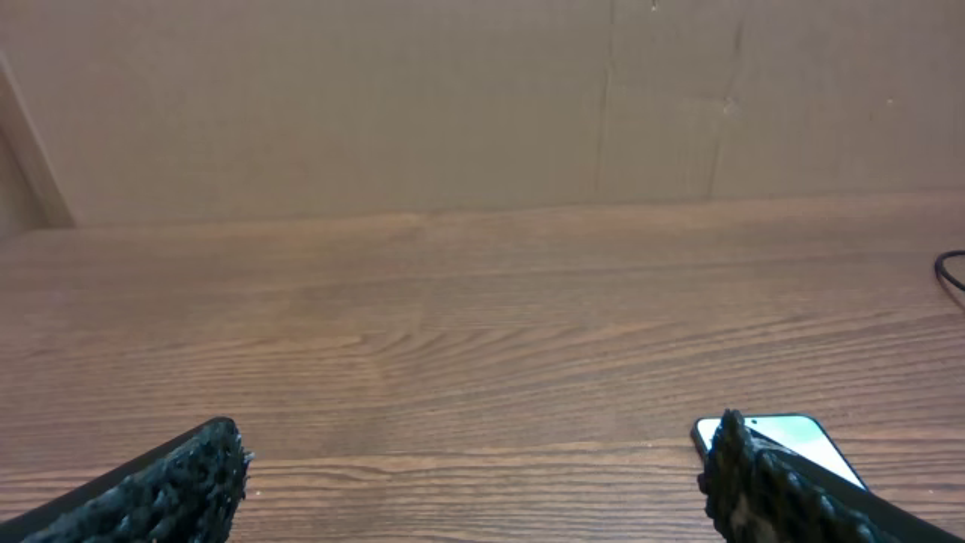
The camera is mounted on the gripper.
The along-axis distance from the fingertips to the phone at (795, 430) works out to 15.0 cm.
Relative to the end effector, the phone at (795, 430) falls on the right.
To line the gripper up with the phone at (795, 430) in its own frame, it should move 18.8 cm to the right and 14.0 cm down.
